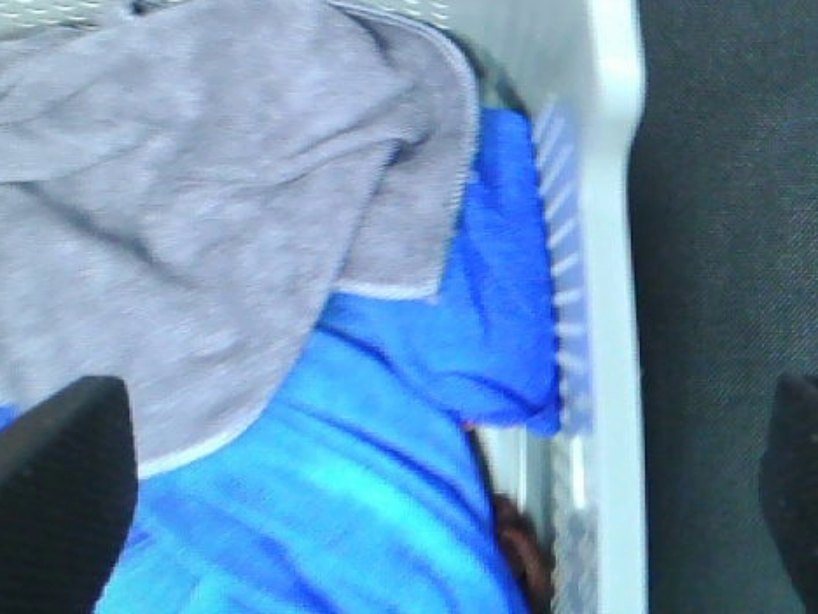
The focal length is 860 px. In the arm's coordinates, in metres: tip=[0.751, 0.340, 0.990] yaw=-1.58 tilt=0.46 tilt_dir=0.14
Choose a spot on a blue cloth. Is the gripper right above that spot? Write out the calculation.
Blue cloth: at (353, 495)
Going straight down, the gripper lands at: (479, 349)
Error right in the image ≈ -0.046 m
Error up in the image ≈ -0.053 m
Image right, in the arm's axes = (cos(yaw), sin(yaw)) = (cos(-1.58), sin(-1.58)) = (-0.009, -1.000)
Image up, in the arm's axes = (-sin(yaw), cos(yaw)) = (1.000, -0.009)
Move = error right × image right + error up × image up = -0.046 × (-0.009, -1.000) + (-0.053) × (1.000, -0.009) = (-0.053, 0.046) m
Goal = tip + move = (0.751, 0.340) + (-0.053, 0.046) = (0.698, 0.386) m
Distance to move = √((-0.053)² + 0.046²) = 0.070 m
Lined up (within 0.02 m)? 0.070 ≥ 0.02, so no
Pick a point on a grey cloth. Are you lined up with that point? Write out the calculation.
Grey cloth: at (161, 198)
Going straight down, the gripper lands at: (479, 349)
Error right in the image ≈ -0.127 m
Error up in the image ≈ 0.056 m
Image right, in the arm's axes = (cos(yaw), sin(yaw)) = (cos(-1.58), sin(-1.58)) = (-0.009, -1.000)
Image up, in the arm's axes = (-sin(yaw), cos(yaw)) = (1.000, -0.009)
Move = error right × image right + error up × image up = -0.127 × (-0.009, -1.000) + 0.056 × (1.000, -0.009) = (0.057, 0.126) m
Goal = tip + move = (0.751, 0.340) + (0.057, 0.126) = (0.808, 0.466) m
Distance to move = √(0.057² + 0.126²) = 0.138 m
Lined up (within 0.02 m)? 0.138 ≥ 0.02, so no
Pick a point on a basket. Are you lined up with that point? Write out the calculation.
Basket: at (596, 181)
Going straight down, the gripper lands at: (479, 349)
Error right in the image ≈ 0.033 m
Error up in the image ≈ 0.050 m
Image right, in the arm's axes = (cos(yaw), sin(yaw)) = (cos(-1.58), sin(-1.58)) = (-0.009, -1.000)
Image up, in the arm's axes = (-sin(yaw), cos(yaw)) = (1.000, -0.009)
Move = error right × image right + error up × image up = 0.033 × (-0.009, -1.000) + 0.050 × (1.000, -0.009) = (0.050, -0.033) m
Goal = tip + move = (0.751, 0.340) + (0.050, -0.033) = (0.801, 0.307) m
Distance to move = √(0.050² + (-0.033)²) = 0.060 m
Lined up (within 0.02 m)? 0.060 ≥ 0.02, so no
